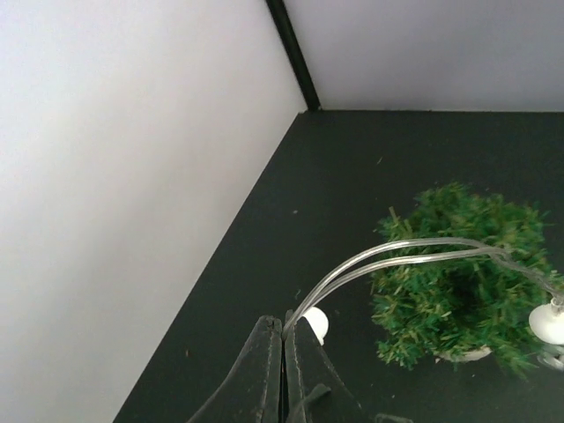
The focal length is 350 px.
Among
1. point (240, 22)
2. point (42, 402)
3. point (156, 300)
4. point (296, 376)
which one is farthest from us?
point (240, 22)

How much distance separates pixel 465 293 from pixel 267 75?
667 mm

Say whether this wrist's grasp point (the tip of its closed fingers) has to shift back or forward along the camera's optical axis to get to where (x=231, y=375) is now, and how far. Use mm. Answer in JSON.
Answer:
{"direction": "back", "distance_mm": 35}

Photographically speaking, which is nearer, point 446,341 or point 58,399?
point 446,341

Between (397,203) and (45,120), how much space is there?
1.908ft

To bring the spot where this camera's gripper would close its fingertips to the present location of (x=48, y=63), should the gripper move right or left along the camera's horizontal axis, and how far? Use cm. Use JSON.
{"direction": "left", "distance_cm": 30.4}

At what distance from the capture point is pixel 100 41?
48.9cm

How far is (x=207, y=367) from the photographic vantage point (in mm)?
611

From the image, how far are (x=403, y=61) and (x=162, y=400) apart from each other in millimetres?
836

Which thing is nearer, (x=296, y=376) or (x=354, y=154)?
(x=296, y=376)

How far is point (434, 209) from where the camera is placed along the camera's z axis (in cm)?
34.0

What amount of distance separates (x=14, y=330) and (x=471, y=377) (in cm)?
61.9

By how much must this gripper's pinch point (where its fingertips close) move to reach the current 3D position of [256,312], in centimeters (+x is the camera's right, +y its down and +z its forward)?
(-5.0, 14.5, 53.0)

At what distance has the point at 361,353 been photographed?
529 millimetres

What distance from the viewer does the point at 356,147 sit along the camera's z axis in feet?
2.585

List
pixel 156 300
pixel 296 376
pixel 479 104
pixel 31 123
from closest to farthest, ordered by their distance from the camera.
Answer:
pixel 296 376 < pixel 31 123 < pixel 156 300 < pixel 479 104

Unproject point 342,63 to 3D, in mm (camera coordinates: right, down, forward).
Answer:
(143, -365, 840)

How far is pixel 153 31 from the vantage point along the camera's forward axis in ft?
1.818

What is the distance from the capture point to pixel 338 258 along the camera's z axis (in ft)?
2.098

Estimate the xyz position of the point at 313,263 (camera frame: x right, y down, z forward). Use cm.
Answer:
(5.6, 9.3, 65.5)

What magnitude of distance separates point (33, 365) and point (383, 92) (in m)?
0.877

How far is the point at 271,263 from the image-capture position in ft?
2.262

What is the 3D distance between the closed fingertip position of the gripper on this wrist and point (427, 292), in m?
0.255

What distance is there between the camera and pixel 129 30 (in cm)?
52.1

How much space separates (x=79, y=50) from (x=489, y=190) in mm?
681

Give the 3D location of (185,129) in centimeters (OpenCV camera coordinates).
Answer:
(-18.2, -15.8, 64.4)

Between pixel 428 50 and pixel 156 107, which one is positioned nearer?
pixel 156 107
